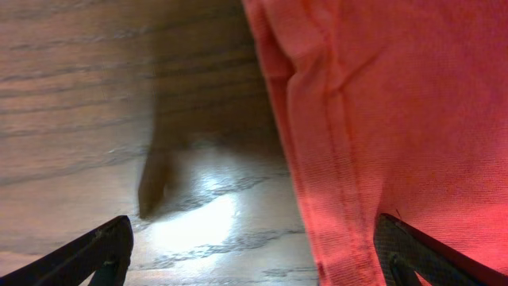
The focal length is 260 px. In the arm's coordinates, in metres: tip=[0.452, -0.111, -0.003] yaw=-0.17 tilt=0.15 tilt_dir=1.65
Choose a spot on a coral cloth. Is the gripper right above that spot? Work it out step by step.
Coral cloth: at (385, 70)
Going straight down, the gripper lands at: (251, 224)
Gap right in the picture: about 0.043 m
Gap up in the picture: about 0.059 m
Picture right, in the arm's axes = (cos(yaw), sin(yaw)) = (cos(-0.17), sin(-0.17)) = (0.986, -0.169)
Picture up, in the arm's axes = (-sin(yaw), cos(yaw)) = (0.169, 0.986)
Move = gap right * picture right + gap up * picture up = 0.043 * (0.986, -0.169) + 0.059 * (0.169, 0.986) = (0.052, 0.051) m
New position = tip + move = (0.452, -0.111) + (0.052, 0.051) = (0.504, -0.060) m
Distance to move = sqrt(0.052^2 + 0.051^2) = 0.073 m
Lined up (within 0.02 m)? 0.073 >= 0.02, so no
